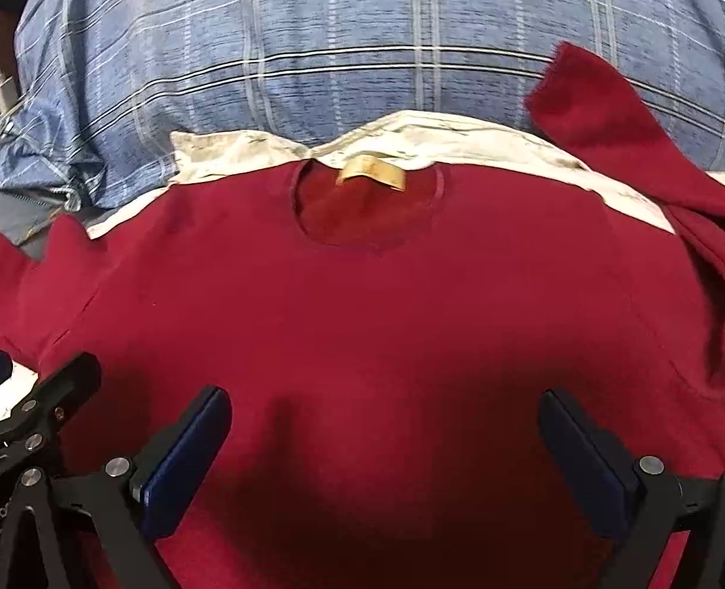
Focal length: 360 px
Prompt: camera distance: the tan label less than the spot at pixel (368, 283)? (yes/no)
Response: no

